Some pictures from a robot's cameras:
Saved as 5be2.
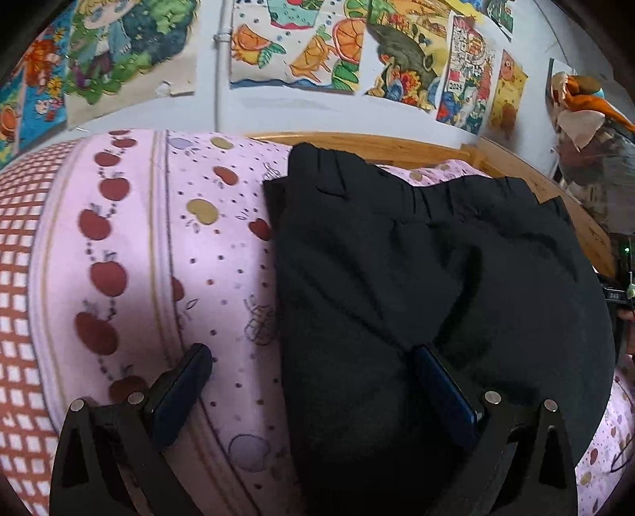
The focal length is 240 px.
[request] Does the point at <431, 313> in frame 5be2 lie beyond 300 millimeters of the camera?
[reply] No
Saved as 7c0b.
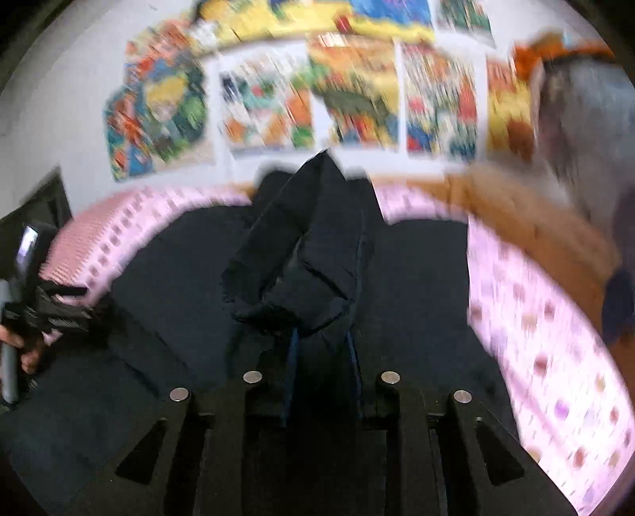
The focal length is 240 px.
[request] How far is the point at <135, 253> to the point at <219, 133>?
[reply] 498 millimeters
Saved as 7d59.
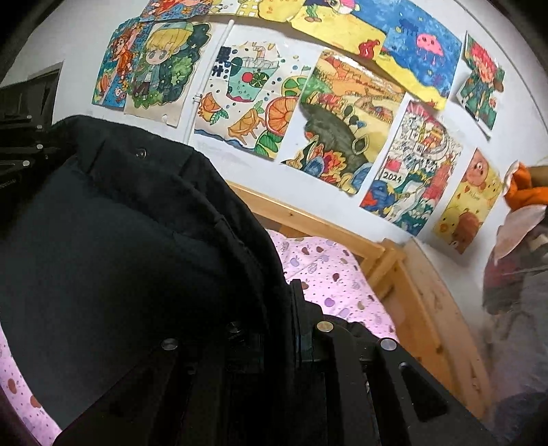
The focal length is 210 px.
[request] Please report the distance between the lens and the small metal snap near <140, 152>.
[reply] 118 millimeters
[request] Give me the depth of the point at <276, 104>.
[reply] 478 millimeters
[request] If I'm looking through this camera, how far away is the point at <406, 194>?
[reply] 544 millimeters
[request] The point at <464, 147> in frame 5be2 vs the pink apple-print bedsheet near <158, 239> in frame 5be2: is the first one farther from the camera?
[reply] Yes
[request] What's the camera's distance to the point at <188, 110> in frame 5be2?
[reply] 306 millimeters
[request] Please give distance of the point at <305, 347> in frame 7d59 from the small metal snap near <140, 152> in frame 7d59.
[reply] 151 millimeters
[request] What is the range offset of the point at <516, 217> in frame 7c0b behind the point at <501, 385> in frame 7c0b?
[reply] 270 millimeters
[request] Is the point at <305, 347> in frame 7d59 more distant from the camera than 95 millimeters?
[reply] No
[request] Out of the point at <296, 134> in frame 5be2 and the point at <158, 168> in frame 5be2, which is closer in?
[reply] The point at <158, 168> in frame 5be2
